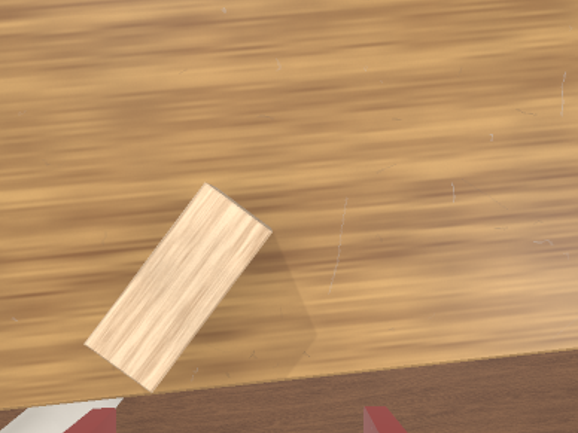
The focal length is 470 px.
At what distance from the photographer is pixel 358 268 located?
261 millimetres

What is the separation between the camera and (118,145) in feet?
0.835

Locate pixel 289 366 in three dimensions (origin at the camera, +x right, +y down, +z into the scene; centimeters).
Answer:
(0.0, 8.3, 26.0)

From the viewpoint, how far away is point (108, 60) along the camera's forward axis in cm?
25.4

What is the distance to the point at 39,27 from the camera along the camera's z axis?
0.827 feet

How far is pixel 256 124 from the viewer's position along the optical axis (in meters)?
0.258

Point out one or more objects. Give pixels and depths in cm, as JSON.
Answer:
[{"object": "block", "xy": [179, 286], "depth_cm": 21.0}]

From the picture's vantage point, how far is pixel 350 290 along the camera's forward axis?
0.261 meters

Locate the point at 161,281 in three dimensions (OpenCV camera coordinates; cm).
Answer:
(-5.7, 2.9, 21.0)

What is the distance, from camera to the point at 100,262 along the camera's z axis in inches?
10.03

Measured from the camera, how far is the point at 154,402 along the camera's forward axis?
1.029 m
